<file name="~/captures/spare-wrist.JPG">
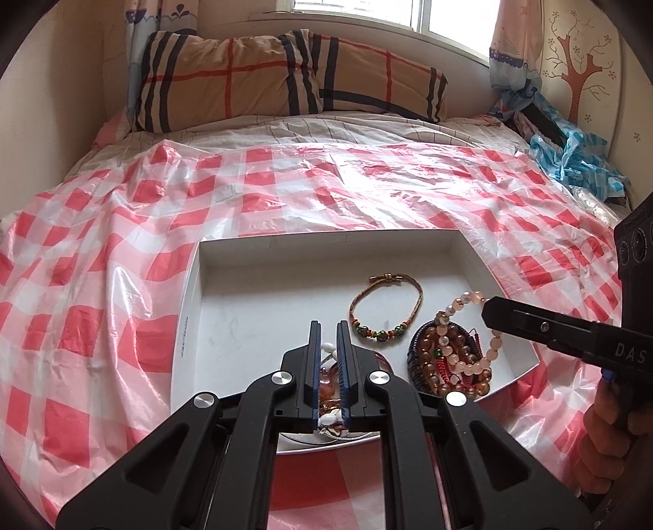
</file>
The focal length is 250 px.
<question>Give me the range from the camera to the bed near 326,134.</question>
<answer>Roughly 613 mm.</answer>
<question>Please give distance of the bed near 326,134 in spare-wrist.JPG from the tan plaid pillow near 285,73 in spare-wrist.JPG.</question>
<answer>Roughly 292 mm.</answer>
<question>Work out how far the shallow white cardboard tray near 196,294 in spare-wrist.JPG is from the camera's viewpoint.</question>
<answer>Roughly 203 mm.</answer>
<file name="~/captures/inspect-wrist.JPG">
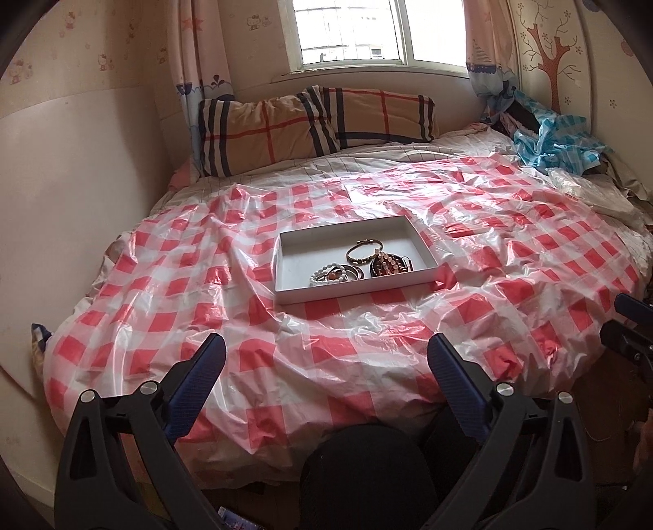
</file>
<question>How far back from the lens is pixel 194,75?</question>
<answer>Roughly 791 mm.</answer>
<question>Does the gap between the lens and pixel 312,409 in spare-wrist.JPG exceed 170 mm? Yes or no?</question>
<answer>No.</answer>
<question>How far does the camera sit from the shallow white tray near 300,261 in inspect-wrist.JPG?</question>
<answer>Roughly 521 mm.</answer>
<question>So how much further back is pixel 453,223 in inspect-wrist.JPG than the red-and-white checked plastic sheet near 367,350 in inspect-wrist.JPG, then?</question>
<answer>Roughly 218 mm.</answer>
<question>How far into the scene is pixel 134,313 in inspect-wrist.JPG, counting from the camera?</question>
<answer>Roughly 408 mm.</answer>
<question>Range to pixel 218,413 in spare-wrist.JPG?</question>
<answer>Roughly 63 mm.</answer>
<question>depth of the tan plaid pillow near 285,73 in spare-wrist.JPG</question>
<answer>Roughly 625 mm.</answer>
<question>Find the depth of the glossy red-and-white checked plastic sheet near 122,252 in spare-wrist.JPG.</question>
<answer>Roughly 225 mm.</answer>
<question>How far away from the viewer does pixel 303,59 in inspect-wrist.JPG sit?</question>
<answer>Roughly 1100 mm.</answer>
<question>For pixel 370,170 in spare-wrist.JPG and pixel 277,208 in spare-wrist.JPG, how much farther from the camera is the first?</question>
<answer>Roughly 117 mm.</answer>
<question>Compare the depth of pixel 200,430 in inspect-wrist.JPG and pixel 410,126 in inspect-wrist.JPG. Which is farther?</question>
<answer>Pixel 410,126 in inspect-wrist.JPG.</answer>
